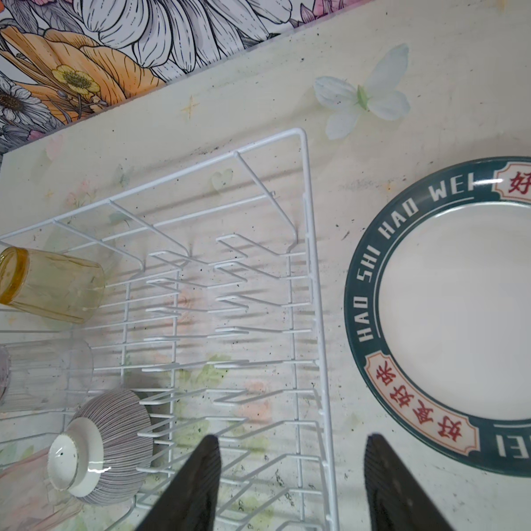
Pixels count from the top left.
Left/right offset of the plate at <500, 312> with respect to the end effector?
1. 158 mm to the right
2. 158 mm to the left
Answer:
1
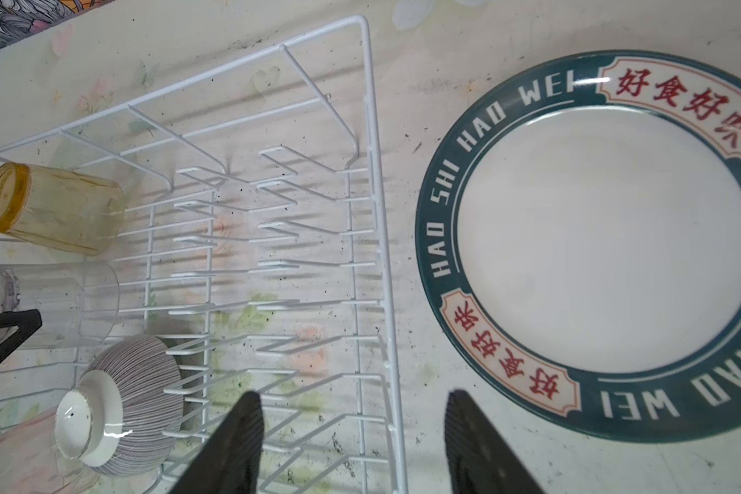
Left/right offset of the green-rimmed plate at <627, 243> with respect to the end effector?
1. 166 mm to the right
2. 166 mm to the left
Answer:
1
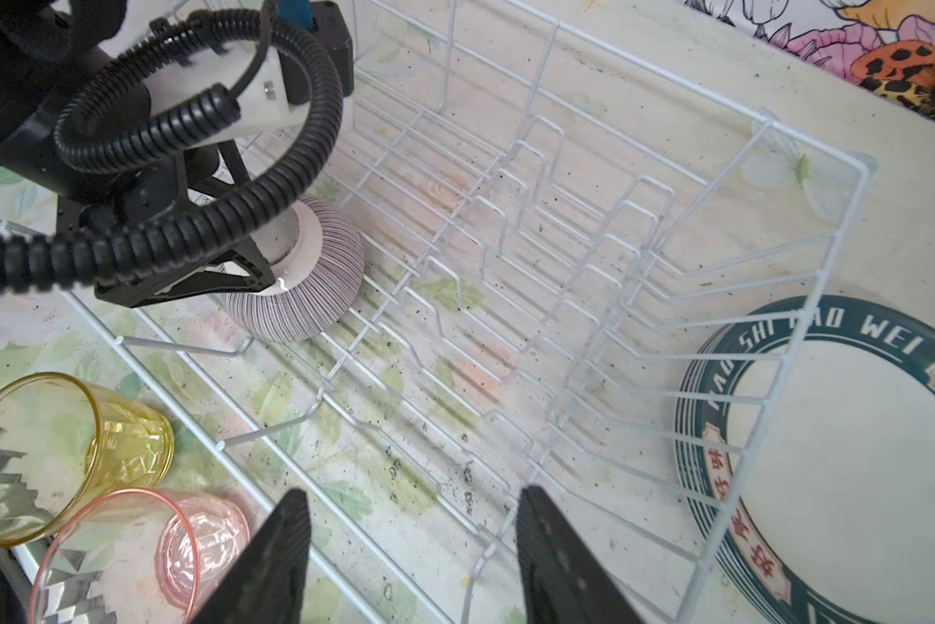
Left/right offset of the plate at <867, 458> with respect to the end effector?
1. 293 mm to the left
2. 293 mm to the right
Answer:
2
